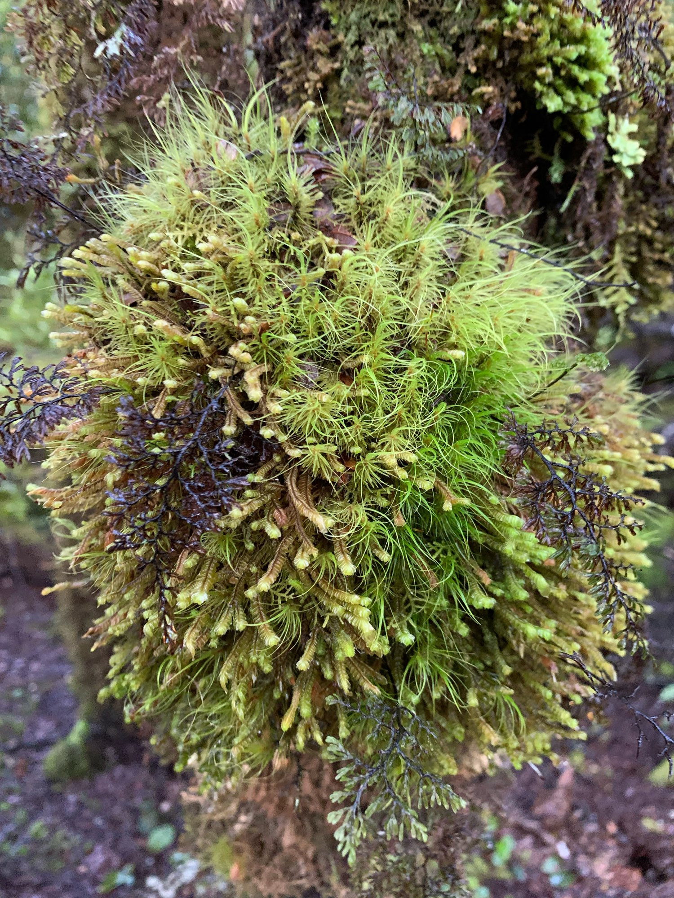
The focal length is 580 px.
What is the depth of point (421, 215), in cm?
19.8
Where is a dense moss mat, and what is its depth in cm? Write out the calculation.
Location: (333, 460)
Opposite edges: (171, 116), (479, 768)
Apparent size = √((479 − 171)² + (768 − 116)²) = 721 px
Real size ≈ 23.0 cm
Distance from the camera = focal length × real size / apparent size = 580 × 23.0 / 721 = 18.5 cm
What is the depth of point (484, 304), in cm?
19.0
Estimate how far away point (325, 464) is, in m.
0.177
